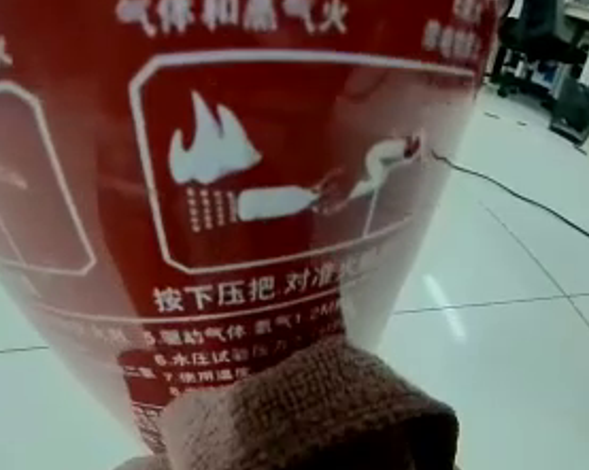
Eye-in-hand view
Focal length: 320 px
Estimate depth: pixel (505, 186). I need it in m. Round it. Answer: 0.61 metres
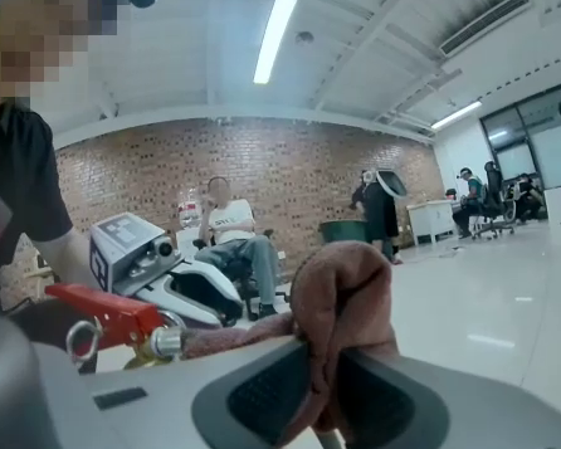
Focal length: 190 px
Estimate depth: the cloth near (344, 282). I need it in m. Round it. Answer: 0.09 metres
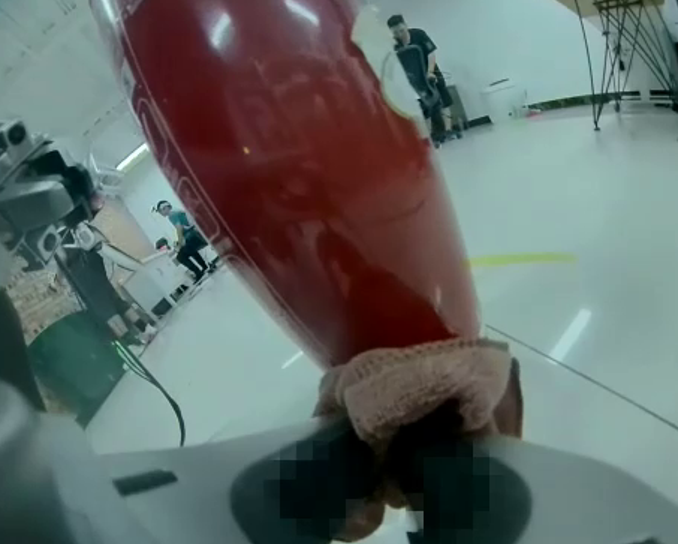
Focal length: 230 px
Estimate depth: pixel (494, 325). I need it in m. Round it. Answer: 0.20 metres
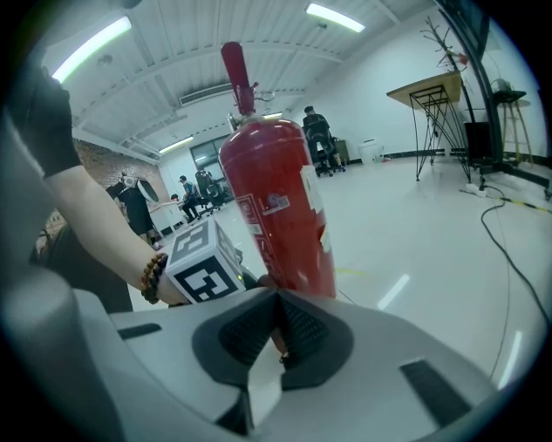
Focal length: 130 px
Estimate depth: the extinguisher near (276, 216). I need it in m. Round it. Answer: 0.15 metres
